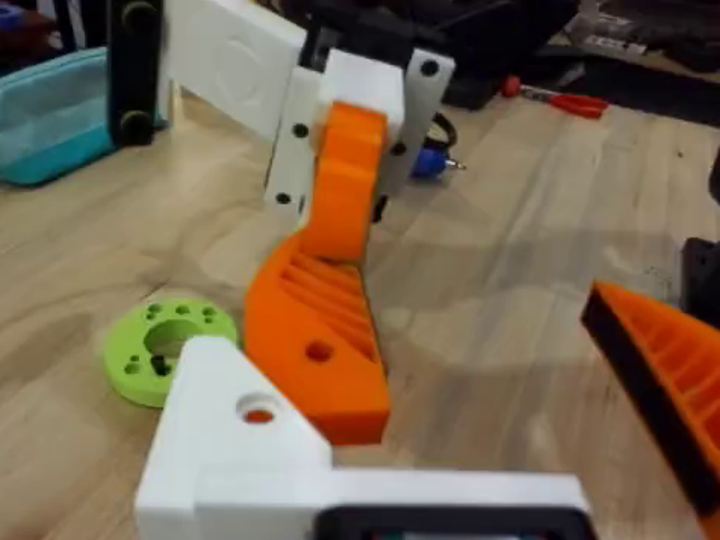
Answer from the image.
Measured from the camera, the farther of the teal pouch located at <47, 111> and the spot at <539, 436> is the teal pouch located at <47, 111>.
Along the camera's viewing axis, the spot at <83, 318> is 40 cm out.
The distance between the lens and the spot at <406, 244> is 52 cm.
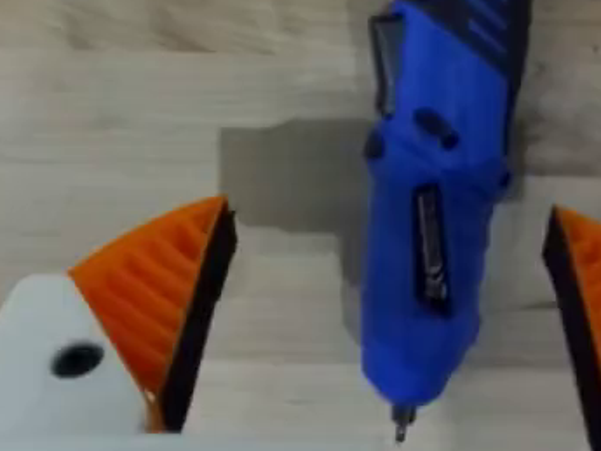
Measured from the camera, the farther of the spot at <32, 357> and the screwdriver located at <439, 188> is the screwdriver located at <439, 188>.
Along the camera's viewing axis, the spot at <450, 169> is 22 cm out.
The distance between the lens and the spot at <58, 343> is 16 cm.
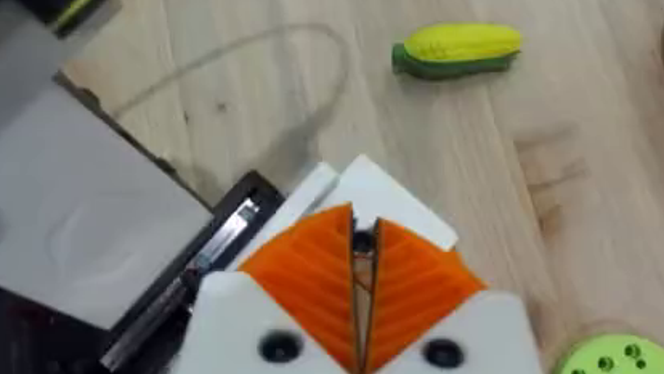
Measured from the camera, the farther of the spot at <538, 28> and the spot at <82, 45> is the spot at <538, 28>.
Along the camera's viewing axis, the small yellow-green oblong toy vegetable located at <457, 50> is 40 cm out.
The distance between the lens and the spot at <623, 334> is 39 cm.
